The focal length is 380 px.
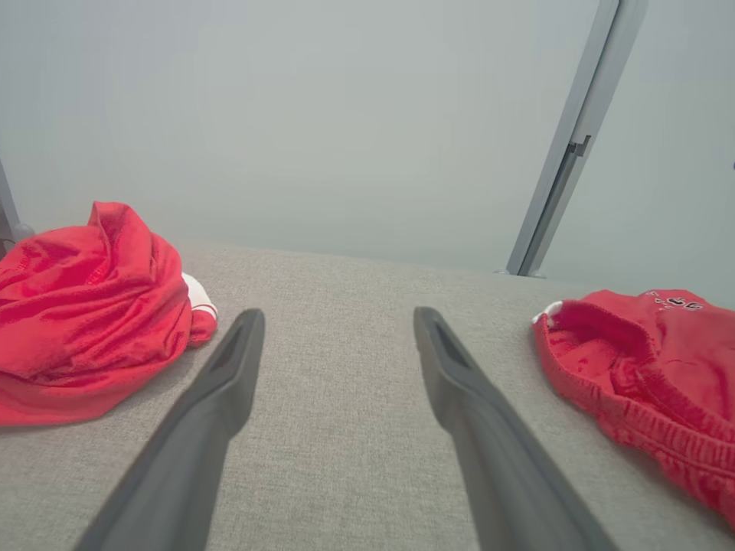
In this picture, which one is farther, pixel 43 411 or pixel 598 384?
pixel 598 384

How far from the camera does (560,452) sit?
0.222m

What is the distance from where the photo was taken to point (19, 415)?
0.182 meters

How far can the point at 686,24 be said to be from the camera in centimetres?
54.5

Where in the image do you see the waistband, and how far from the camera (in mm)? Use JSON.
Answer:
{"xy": [667, 445], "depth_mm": 202}

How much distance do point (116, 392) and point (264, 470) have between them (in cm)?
9.2

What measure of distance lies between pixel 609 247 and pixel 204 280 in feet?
2.327

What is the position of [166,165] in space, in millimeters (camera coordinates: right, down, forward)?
(-333, -182, 605)

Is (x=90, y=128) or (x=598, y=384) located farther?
(x=90, y=128)

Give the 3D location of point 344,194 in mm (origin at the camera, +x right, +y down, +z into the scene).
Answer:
(-40, -137, 647)

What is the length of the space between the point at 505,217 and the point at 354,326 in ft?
1.575

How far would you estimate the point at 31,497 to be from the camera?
0.162 meters

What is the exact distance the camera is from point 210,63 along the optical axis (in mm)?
536

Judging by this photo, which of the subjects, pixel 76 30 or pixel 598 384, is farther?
pixel 76 30

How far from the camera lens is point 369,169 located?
62.9cm

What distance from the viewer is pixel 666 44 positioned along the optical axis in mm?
559

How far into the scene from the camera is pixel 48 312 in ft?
0.616

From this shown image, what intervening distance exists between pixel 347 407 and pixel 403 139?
1.597 ft
